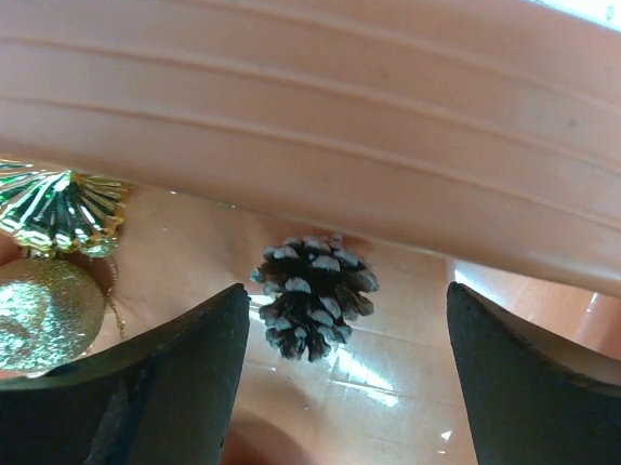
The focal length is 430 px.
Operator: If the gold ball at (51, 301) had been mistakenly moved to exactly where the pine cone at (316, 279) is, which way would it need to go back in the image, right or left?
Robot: left
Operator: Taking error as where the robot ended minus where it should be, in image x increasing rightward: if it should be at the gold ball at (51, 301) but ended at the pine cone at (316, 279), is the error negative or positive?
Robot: positive
